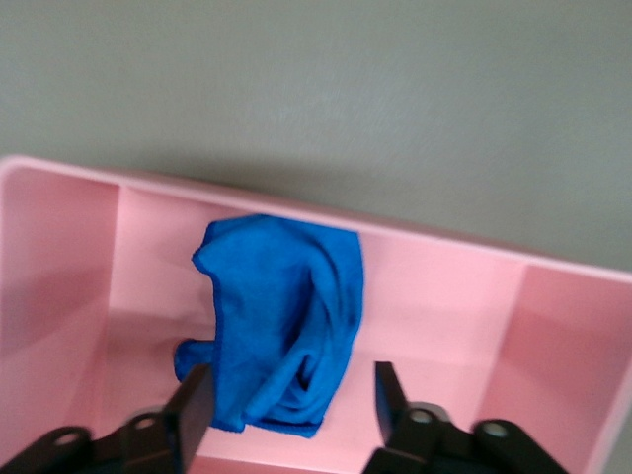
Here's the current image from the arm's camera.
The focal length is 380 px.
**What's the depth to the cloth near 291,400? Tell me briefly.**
Somewhere near 10.2 in.

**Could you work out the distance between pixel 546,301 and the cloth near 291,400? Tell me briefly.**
Estimated: 7.4 in.

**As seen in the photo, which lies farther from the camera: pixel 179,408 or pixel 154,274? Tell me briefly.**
Pixel 154,274.

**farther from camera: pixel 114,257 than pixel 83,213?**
yes

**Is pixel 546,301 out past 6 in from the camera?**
yes

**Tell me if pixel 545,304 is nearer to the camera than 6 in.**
no

